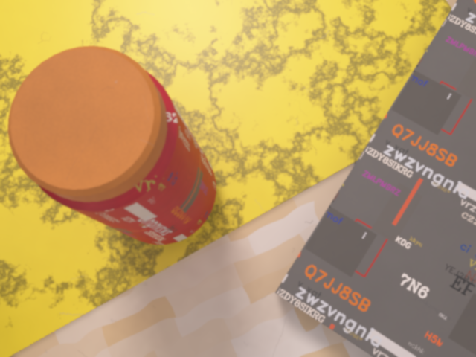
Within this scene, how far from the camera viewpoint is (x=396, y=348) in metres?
0.306

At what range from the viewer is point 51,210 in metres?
0.361

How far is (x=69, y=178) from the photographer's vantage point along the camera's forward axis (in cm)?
21.9

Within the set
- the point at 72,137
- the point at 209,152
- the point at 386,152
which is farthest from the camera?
the point at 209,152

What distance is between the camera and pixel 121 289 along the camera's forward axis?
347mm

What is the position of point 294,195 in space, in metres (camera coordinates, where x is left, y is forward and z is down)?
(-0.031, 0.348, 0.010)

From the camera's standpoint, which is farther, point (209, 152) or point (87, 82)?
point (209, 152)

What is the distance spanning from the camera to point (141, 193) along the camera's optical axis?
235 mm

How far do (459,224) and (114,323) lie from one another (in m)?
0.191

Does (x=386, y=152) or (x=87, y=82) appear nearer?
(x=87, y=82)

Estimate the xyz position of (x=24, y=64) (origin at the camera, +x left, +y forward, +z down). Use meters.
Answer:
(0.131, 0.383, -0.070)

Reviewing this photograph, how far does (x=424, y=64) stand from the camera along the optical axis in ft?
1.101

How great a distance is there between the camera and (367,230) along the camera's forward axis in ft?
1.048

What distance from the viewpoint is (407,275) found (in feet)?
1.026

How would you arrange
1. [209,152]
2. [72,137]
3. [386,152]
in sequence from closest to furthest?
[72,137], [386,152], [209,152]

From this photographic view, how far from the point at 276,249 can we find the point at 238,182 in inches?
1.71

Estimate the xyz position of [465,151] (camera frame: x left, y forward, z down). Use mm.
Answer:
(-118, 323, -14)

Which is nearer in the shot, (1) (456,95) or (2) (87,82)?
(2) (87,82)

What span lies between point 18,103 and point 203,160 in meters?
0.103

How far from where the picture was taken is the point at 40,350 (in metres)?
0.345

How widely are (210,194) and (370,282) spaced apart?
94 millimetres

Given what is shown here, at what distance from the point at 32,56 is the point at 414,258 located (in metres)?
0.254

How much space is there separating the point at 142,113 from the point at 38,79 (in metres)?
0.042
